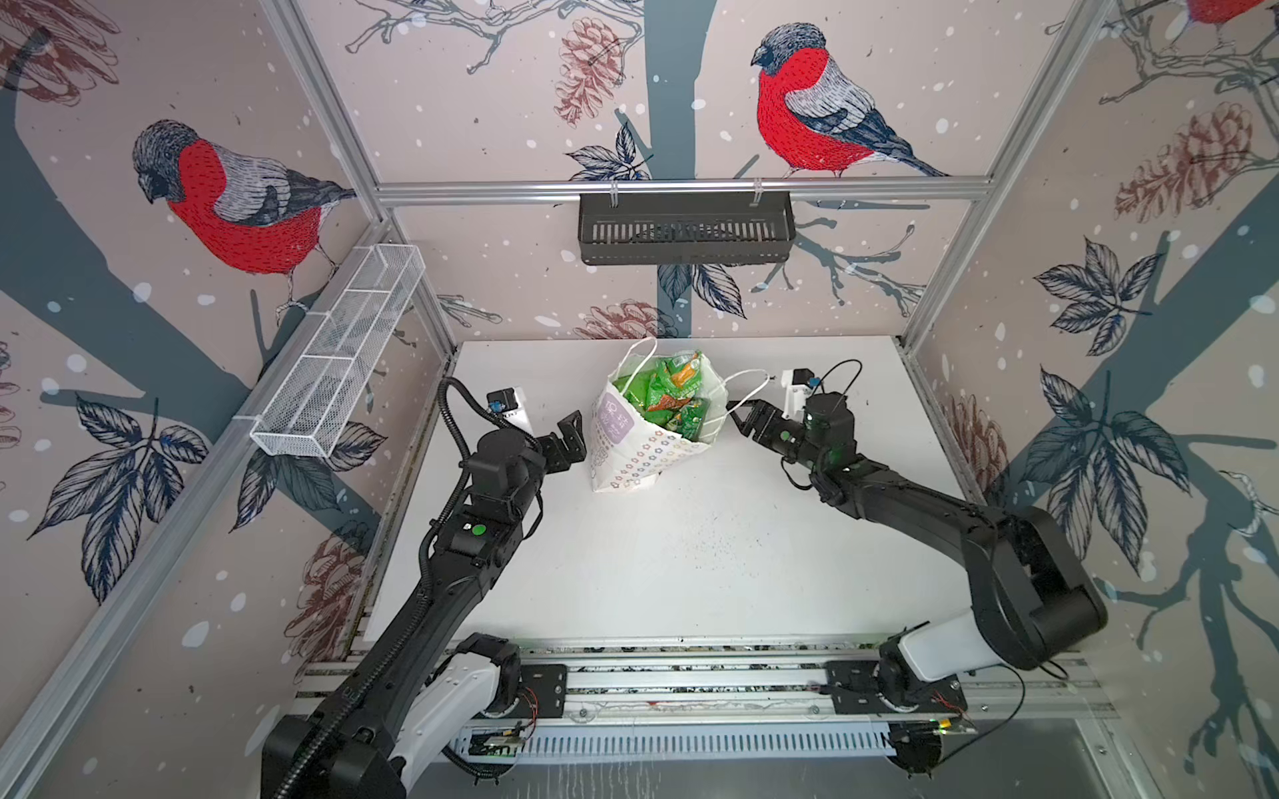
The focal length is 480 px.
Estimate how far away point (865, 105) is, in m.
0.855
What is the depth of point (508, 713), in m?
0.719
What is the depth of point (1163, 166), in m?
0.621
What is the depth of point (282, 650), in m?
0.732
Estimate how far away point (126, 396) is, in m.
0.526
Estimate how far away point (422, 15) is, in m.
0.753
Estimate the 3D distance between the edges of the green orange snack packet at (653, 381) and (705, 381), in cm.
10.8
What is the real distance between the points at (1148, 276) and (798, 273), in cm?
59.1
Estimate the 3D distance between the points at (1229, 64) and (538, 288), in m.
1.101
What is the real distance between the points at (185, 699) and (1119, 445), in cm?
127.1
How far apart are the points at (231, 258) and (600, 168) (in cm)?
60.3
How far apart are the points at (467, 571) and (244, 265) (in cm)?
53.9
